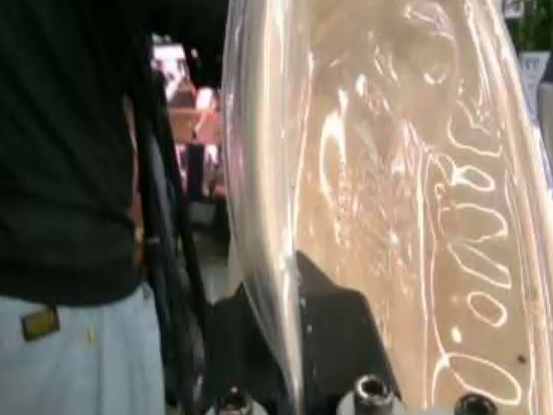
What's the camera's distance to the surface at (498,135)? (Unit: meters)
0.192 meters
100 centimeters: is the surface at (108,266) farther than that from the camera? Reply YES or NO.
NO
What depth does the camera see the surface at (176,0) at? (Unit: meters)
0.628 meters
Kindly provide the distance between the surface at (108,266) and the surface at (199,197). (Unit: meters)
0.713 meters
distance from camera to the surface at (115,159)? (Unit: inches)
28.5 inches
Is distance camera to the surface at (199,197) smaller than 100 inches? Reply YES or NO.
YES
